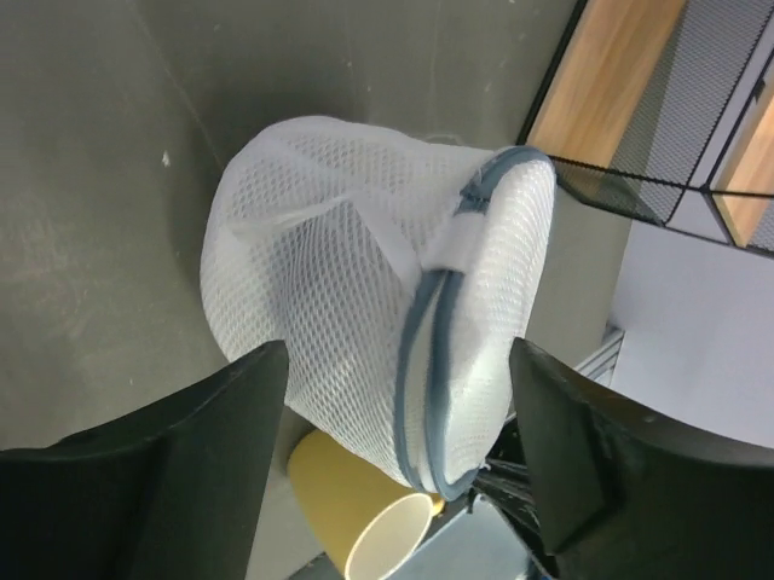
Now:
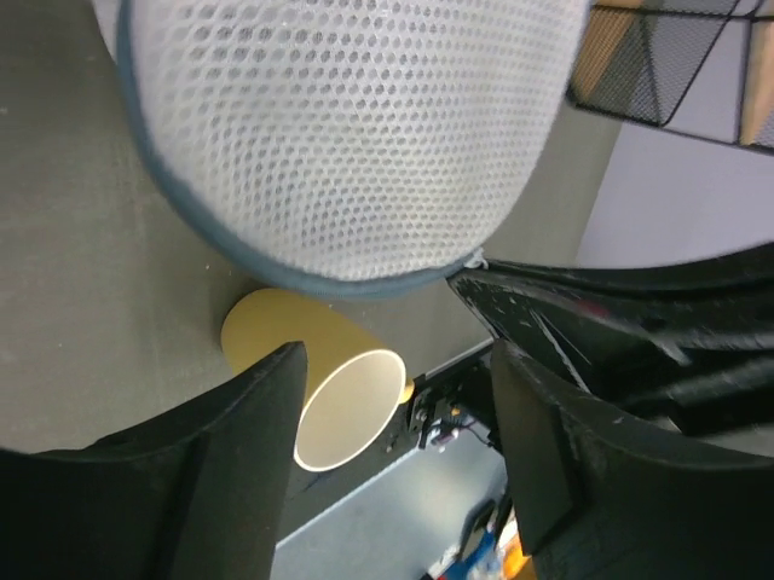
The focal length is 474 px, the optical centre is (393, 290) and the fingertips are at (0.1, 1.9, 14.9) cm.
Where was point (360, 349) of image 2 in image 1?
[394, 499]
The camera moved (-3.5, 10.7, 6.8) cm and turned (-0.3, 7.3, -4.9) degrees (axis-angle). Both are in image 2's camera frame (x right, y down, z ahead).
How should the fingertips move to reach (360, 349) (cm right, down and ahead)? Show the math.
In image 1: (394, 499)
Lens distortion: small
With the camera's turn undone = (394, 499) rotated by (0.3, -7.3, 4.9) degrees = (315, 495)
Parallax in y = 495 − 349 = 146 px
Pixels from centre = 495 − 290 = 205 px
Depth = (focal length × move down − pixels from centre × move ahead) / parallax = (474 × 10.7 − 205 × 6.8) / 146 = (5071.8 − 1394) / 146 = 3677.8 / 146 = 25.2 cm
Right of the camera = (x − centre x) × depth / focal length = (360 − 393) × 25.2 / 474 = -1.8 cm
Down from the camera = (y − centre y) × depth / focal length = (349 − 290) × 25.2 / 474 = 3.1 cm
Offset = (right, down, depth) − fingertips = (-1.8, 3.1, 25.2) − (0.1, 1.9, 14.9) = (-1.9, 1.2, 10.3) cm
Is that point where the fingertips would close? no
